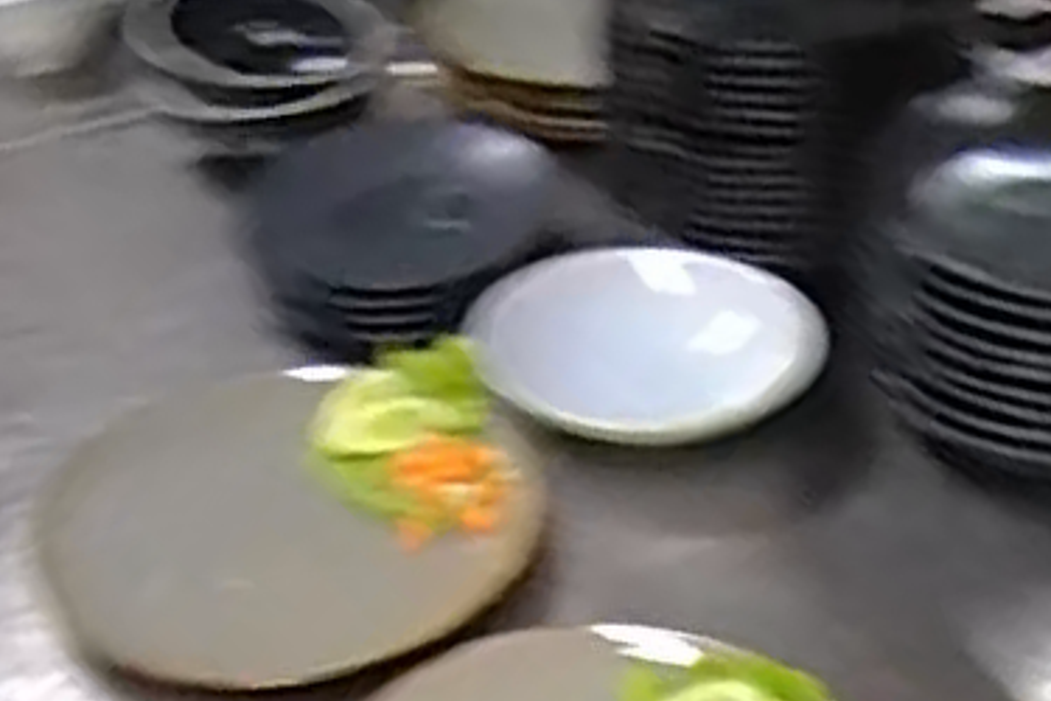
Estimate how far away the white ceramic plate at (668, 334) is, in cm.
102.7
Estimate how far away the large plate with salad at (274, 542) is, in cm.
92.6
